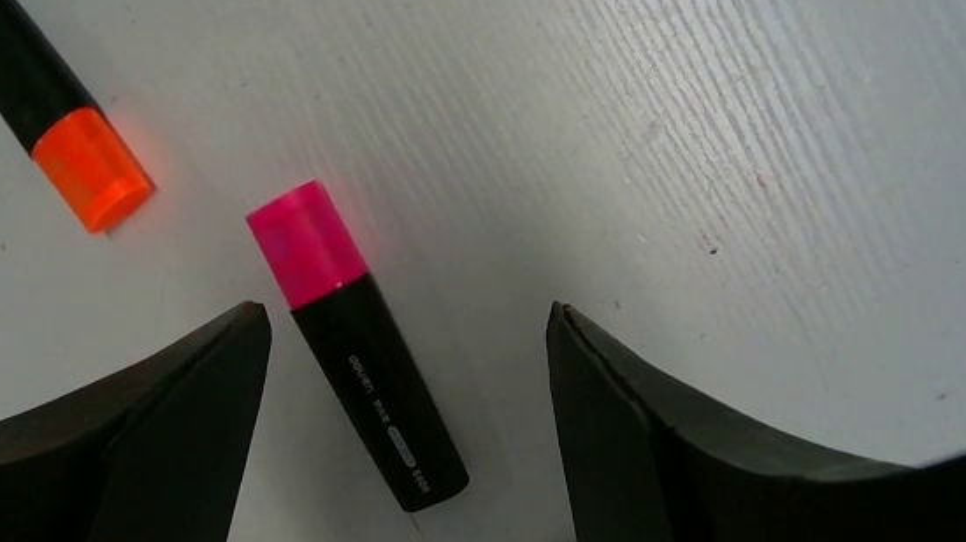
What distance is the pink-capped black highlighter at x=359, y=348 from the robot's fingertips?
Around 60 mm.
